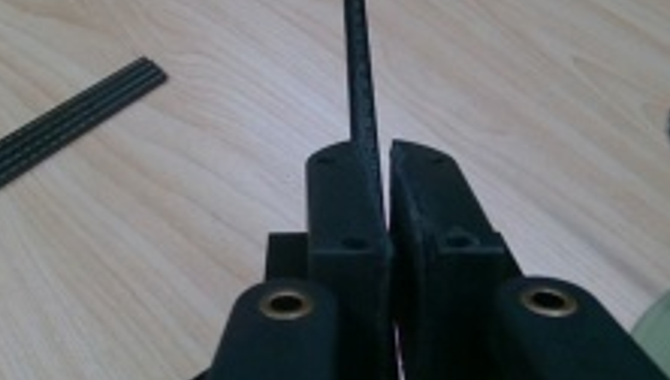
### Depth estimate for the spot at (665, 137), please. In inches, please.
11.6 in

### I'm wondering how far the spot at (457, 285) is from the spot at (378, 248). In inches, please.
0.4 in

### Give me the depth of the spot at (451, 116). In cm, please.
29.8 cm

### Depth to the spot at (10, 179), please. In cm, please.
27.5 cm

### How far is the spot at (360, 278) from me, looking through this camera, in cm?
7.6 cm

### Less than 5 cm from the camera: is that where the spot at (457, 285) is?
no

